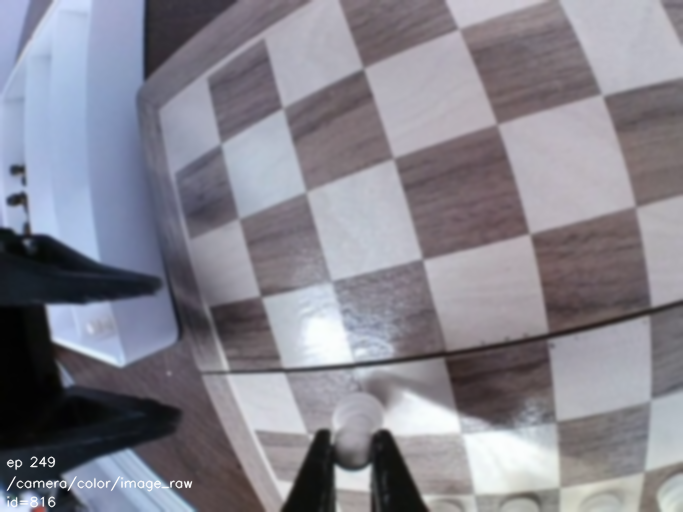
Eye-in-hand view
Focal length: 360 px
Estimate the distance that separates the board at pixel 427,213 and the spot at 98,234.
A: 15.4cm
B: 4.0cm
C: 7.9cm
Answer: A
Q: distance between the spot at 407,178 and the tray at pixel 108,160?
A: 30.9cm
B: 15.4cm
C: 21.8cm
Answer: B
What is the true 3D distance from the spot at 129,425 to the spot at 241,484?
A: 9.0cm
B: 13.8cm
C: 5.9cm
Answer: B
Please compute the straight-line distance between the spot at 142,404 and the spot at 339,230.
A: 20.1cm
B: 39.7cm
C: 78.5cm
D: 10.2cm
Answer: D
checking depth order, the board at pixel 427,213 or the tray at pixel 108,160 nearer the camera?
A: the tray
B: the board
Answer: B
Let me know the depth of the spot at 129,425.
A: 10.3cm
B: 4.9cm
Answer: A
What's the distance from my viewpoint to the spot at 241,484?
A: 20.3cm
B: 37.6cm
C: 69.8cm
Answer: A
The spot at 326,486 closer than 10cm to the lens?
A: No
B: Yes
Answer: B
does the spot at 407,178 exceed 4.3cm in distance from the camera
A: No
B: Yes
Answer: B
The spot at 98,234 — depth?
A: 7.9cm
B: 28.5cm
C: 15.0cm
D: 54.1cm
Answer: C
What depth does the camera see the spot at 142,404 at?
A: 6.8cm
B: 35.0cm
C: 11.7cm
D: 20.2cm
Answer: C
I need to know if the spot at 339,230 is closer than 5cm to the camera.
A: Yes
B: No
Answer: B
